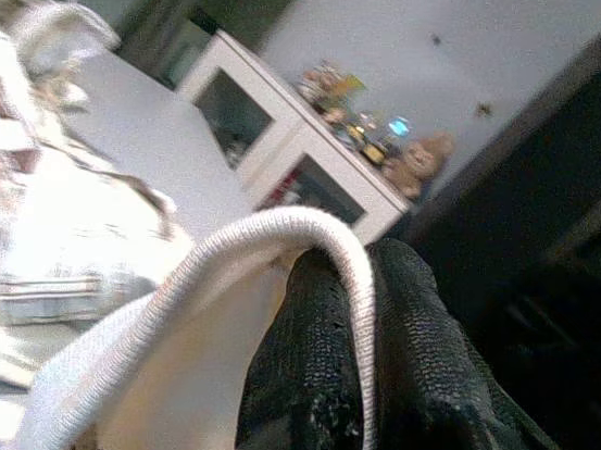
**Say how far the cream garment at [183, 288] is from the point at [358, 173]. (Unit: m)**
1.150 m.

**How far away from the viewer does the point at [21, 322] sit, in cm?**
29.6 cm.

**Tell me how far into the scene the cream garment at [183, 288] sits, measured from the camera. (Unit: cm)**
8.1 cm.

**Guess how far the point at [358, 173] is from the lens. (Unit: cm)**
120.6 cm.

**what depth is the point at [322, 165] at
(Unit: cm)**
123.8 cm.

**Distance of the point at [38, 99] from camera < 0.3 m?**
No.

